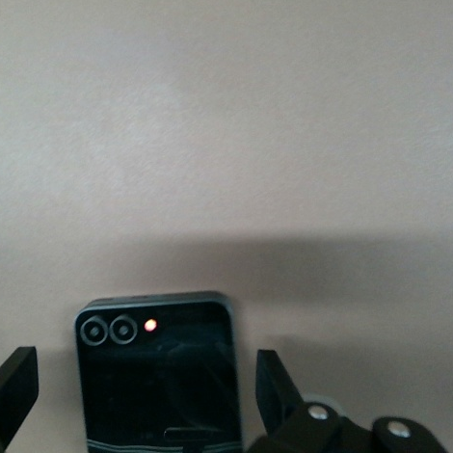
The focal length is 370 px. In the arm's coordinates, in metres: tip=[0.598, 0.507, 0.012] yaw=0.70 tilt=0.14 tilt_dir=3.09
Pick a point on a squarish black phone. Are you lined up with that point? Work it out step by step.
Squarish black phone: at (158, 371)
Going straight down, the gripper lands at: (151, 355)
Error right in the image ~ 0.003 m
Error up in the image ~ -0.007 m
Image right, in the arm's axes = (cos(yaw), sin(yaw)) = (cos(0.70), sin(0.70)) = (0.765, 0.644)
Image up, in the arm's axes = (-sin(yaw), cos(yaw)) = (-0.644, 0.765)
Move = error right * image right + error up * image up = 0.003 * (0.765, 0.644) + (-0.007) * (-0.644, 0.765) = (0.007, -0.003) m
Target = tip + move = (0.598, 0.507) + (0.007, -0.003) = (0.605, 0.504) m
Distance to move = sqrt(0.007**2 + (-0.003)**2) = 0.008 m
Lined up (within 0.02 m)? 0.008 < 0.02, so yes
